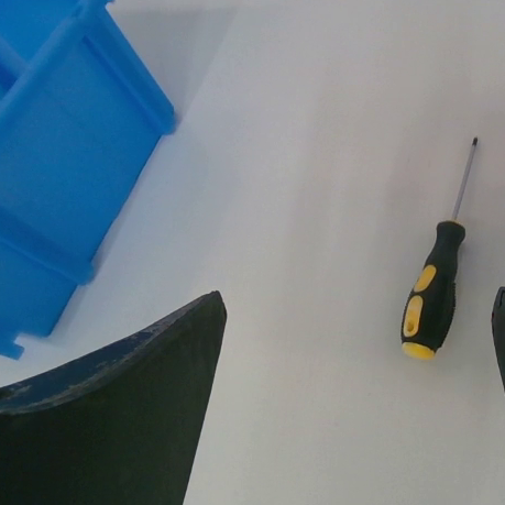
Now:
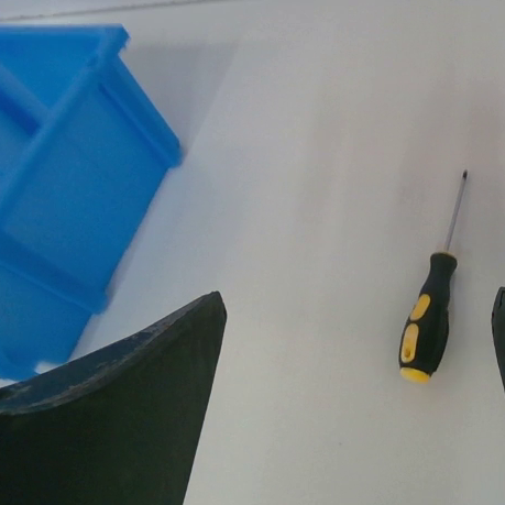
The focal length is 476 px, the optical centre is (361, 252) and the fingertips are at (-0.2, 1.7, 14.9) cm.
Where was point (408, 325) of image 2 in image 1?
[412, 297]
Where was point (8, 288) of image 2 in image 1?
out of view
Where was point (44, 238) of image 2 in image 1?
[23, 200]
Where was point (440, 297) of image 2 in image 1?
[447, 268]
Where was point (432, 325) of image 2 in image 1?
[438, 297]
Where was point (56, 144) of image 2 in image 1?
[35, 99]
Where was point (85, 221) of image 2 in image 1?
[69, 185]
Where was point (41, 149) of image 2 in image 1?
[17, 102]
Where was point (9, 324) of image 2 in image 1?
out of view
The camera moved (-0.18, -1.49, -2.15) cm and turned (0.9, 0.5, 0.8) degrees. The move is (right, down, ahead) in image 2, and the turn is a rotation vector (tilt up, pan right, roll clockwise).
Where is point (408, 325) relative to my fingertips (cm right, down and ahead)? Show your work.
Same point in image 1: (412, 297)
Lens distortion: small
Without the rotation = (412, 297) rotated by (-0.9, -0.5, -0.8) degrees = (409, 304)
Shift in y = 304 − 325 = -21 px
Pixels from centre = 304 − 252 = 52 px
Depth = (focal length × move down − pixels from centre × move ahead) ÷ shift = (476 × (-1.49) − 52 × (-2.15)) ÷ (-21) = (-709.24 − (-111.8)) ÷ (-21) = -597.44 ÷ (-21) = 28.4 cm
Right of the camera = (x − centre x) × depth ÷ focal length = (408 − 361) × 28.4 ÷ 476 = 2.8 cm
Down from the camera = (y − centre y) × depth ÷ focal length = (325 − 252) × 28.4 ÷ 476 = 4.4 cm
Offset = (right, down, depth) − fingertips = (2.8, 4.4, 28.4) − (-0.2, 1.7, 14.9) = (3.0, 2.7, 13.5) cm
Between the fingers? no
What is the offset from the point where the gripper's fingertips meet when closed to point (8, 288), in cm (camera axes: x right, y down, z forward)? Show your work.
Same point in image 1: out of view, so can't triangulate
Estimated depth ≈ 28.2 cm
Right of the camera ≈ -21.2 cm
Down from the camera ≈ 2.2 cm
Offset = (right, down, depth) − fingertips = (-21.2, 2.2, 28.2) − (-0.2, 1.7, 14.9) = (-21.0, 0.5, 13.3) cm
Between the fingers? no
